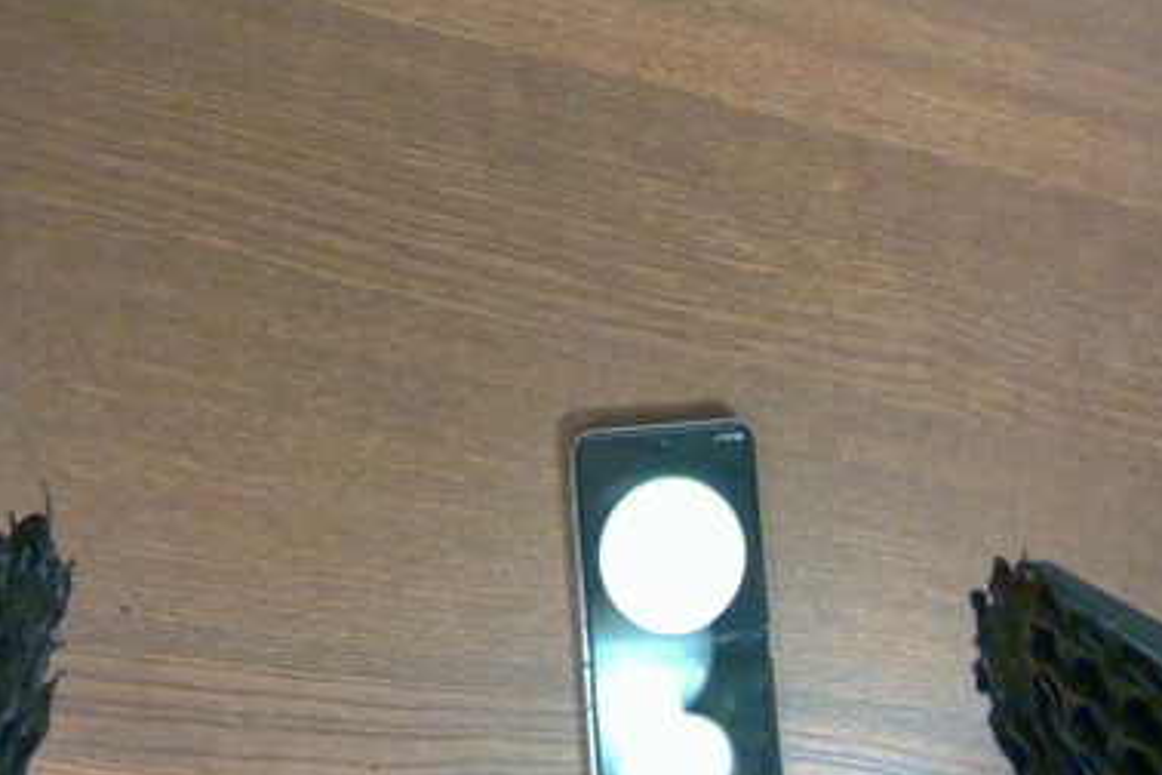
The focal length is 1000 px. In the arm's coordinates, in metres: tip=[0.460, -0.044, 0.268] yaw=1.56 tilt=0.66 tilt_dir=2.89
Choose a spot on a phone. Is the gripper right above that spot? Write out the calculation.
Phone: at (683, 748)
Going straight down, the gripper lands at: (398, 479)
Gap right in the picture ≈ 0.106 m
Gap up in the picture ≈ -0.097 m
Picture right, in the arm's axes = (cos(yaw), sin(yaw)) = (cos(1.56), sin(1.56)) = (0.011, 1.000)
Picture up, in the arm's axes = (-sin(yaw), cos(yaw)) = (-1.000, 0.011)
Move = gap right × picture right + gap up × picture up = 0.106 × (0.011, 1.000) + (-0.097) × (-1.000, 0.011) = (0.098, 0.105) m
New position = tip + move = (0.460, -0.044) + (0.098, 0.105) = (0.558, 0.061) m
Length of the move = √(0.098² + 0.105²) = 0.144 m
Lined up (within 0.02 m)? 0.144 ≥ 0.02, so no
